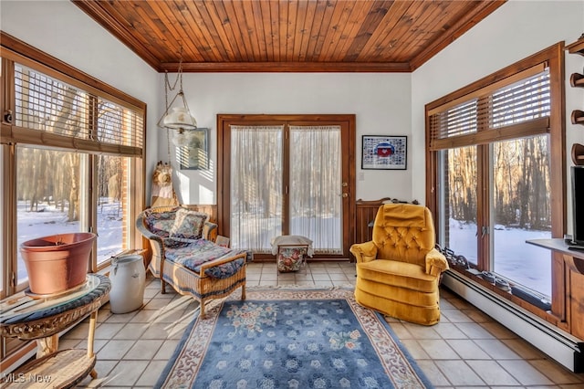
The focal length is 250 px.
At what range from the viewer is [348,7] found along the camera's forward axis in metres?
2.55

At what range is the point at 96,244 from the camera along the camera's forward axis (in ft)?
8.89

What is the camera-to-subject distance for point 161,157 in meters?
3.91

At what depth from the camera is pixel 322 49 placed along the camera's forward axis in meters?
3.44

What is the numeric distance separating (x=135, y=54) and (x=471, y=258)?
4.83 meters

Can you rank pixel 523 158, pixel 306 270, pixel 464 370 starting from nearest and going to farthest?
pixel 464 370, pixel 523 158, pixel 306 270

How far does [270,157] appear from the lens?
3.94 meters

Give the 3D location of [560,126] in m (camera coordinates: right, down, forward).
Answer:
(2.03, -0.51, 1.91)

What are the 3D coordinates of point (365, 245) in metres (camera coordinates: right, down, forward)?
(0.81, 0.56, 2.79)

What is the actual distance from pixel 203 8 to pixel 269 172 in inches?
84.2

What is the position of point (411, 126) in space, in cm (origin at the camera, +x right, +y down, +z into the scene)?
(186, -106, 395)

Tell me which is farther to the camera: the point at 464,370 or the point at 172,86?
the point at 172,86

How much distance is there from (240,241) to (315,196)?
1.38m

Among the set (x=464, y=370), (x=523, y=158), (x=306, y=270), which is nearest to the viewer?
(x=464, y=370)

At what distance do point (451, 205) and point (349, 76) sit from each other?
2380mm

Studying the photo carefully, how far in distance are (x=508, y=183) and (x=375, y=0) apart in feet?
7.16

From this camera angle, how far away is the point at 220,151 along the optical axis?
3906 millimetres

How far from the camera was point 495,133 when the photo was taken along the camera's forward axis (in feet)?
8.08

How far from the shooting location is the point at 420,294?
2.30 m

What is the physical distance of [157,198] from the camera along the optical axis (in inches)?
144

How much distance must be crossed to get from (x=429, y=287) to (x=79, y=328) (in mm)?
3165

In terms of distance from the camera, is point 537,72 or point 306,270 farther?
point 306,270

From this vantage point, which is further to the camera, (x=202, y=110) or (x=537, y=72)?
(x=202, y=110)
